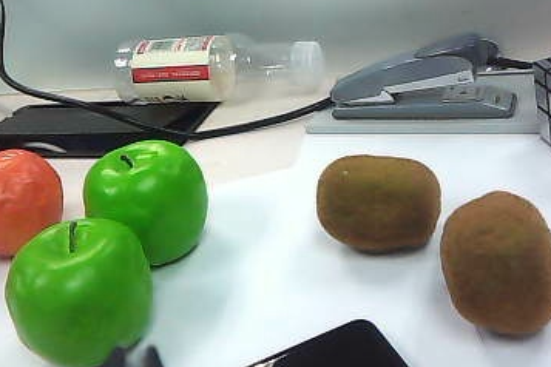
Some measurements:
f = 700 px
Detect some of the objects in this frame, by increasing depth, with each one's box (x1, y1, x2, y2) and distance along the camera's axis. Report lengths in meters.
brown kiwi: [316, 156, 440, 253], 0.392 m
green apple: [83, 140, 208, 265], 0.430 m
gray stapler: [330, 34, 516, 119], 0.524 m
clear plastic bottle: [114, 34, 326, 102], 0.646 m

